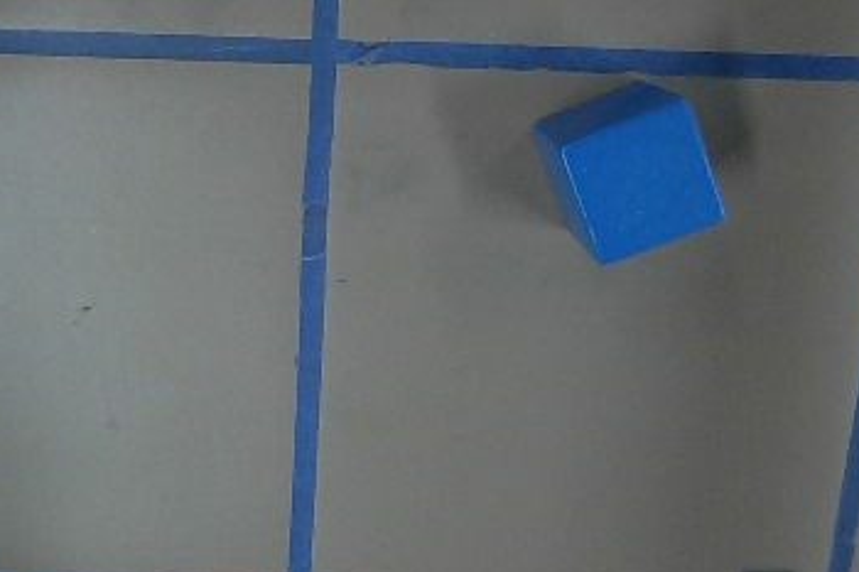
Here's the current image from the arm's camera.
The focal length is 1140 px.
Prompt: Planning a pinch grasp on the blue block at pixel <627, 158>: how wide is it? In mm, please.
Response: About 53mm.

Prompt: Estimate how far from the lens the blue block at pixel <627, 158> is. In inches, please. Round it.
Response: 16in.

